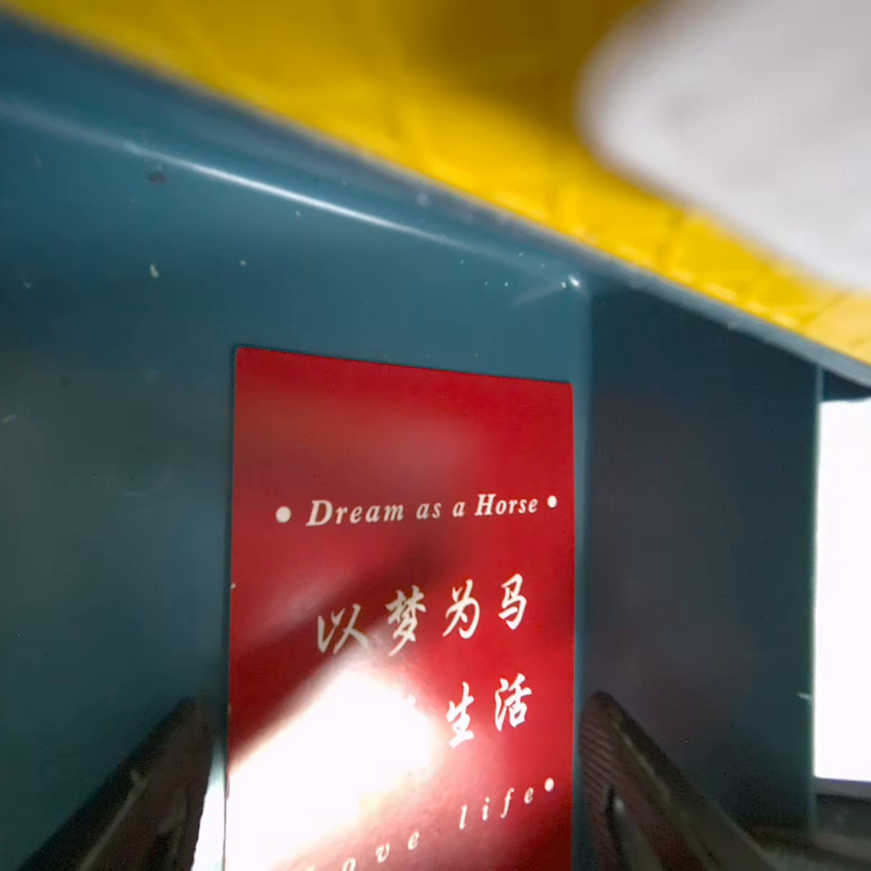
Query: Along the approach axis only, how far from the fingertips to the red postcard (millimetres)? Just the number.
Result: 23
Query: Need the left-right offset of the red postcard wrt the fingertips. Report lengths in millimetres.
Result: 6 to the right
